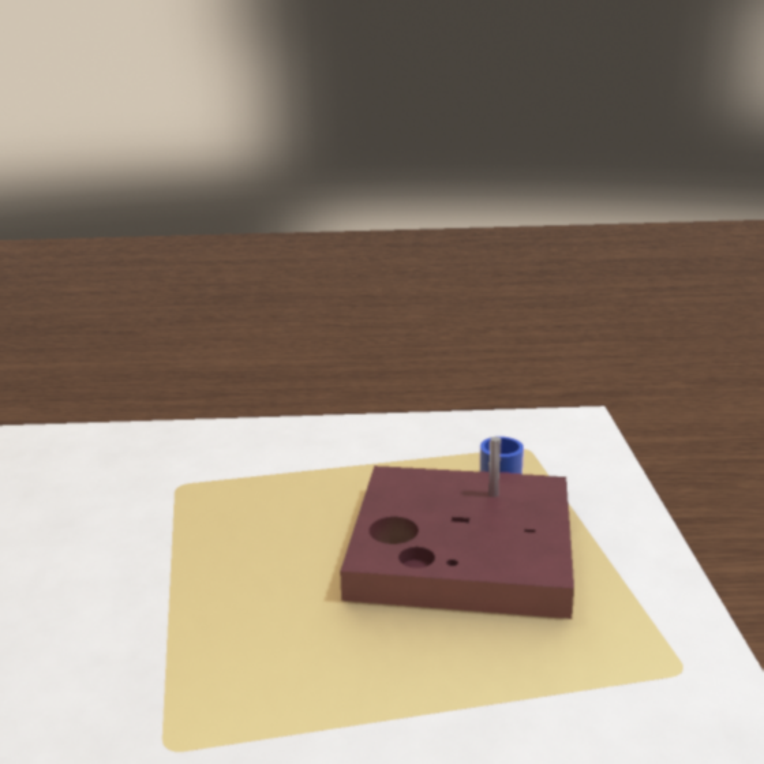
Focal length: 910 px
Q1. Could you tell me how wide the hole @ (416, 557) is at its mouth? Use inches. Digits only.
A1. 1.4

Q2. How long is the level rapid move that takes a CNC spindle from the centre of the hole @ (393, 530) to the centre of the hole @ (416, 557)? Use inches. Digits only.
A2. 2.0

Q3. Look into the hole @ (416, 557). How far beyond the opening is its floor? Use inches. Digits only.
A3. 0.6

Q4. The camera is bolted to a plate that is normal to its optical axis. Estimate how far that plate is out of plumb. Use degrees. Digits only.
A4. 24

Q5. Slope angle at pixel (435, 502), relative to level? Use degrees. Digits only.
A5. 0

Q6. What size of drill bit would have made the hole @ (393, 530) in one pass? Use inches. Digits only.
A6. 1.9

